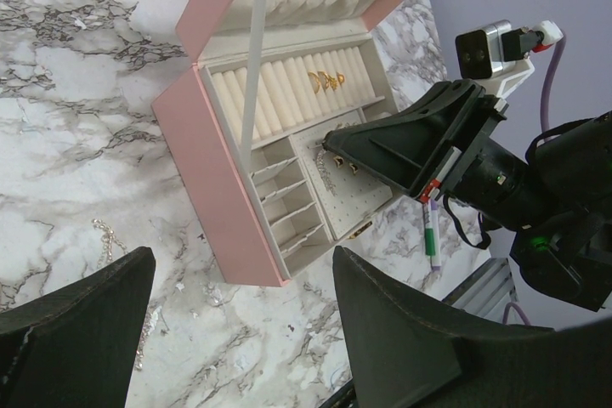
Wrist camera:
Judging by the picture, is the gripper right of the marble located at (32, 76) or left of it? Right
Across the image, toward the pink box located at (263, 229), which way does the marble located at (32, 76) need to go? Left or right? Right
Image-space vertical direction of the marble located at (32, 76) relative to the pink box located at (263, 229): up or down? Up
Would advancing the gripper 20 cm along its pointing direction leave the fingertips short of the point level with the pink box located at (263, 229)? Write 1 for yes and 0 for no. 0
